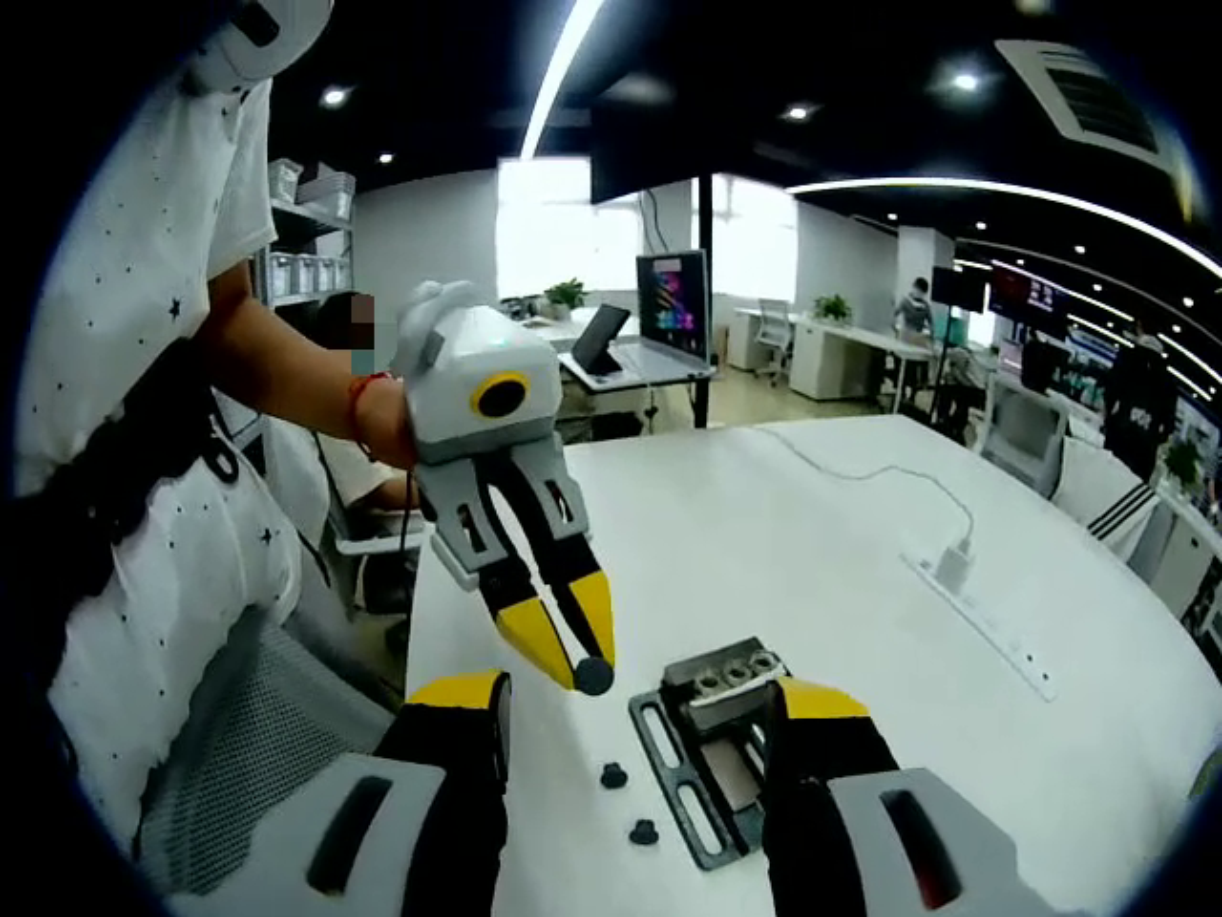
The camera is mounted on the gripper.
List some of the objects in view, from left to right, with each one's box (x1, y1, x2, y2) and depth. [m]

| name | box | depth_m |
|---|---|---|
| white storage bin | [317, 258, 336, 292] | 1.676 |
| green potted plant | [544, 279, 584, 321] | 2.798 |
| black monitor | [571, 304, 630, 376] | 0.816 |
| black monitor | [638, 250, 710, 363] | 0.803 |
| white cabinet | [727, 311, 769, 371] | 4.082 |
| gray mesh chair | [756, 298, 794, 386] | 3.679 |
| white cabinet | [790, 321, 876, 399] | 3.226 |
| green potted plant | [813, 294, 852, 323] | 3.297 |
| white power adapter | [934, 535, 972, 596] | 0.361 |

